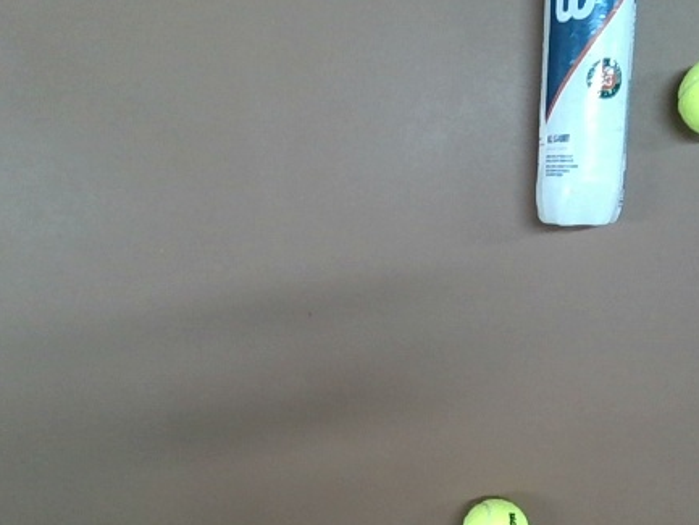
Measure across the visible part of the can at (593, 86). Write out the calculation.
True size ≈ 6.9 cm
Opposite edges: (541, 84), (628, 88)
Size in the image = √((628 - 541)² + (88 - 84)²) = 87 px
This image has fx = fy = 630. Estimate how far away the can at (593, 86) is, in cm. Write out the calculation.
Depth = focal length × true size / size in the image = 630 × 6.9 / 87 = 50.0 cm
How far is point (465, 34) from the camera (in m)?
0.552
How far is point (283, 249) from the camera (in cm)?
59.9
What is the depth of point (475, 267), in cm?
59.9
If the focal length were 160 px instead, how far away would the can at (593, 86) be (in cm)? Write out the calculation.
Depth = focal length × true size / size in the image = 160 × 6.9 / 87 = 12.7 cm
